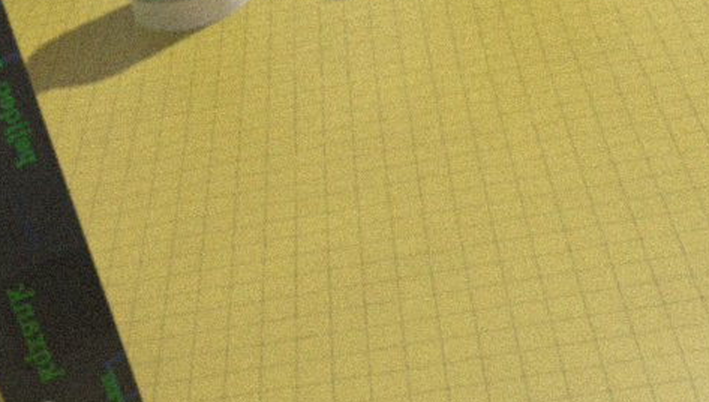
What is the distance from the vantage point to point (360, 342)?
0.459 meters

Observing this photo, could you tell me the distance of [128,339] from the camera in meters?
0.482

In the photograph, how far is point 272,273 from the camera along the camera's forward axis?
49.8 centimetres

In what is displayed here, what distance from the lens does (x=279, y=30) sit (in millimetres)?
655

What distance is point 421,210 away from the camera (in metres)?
0.514
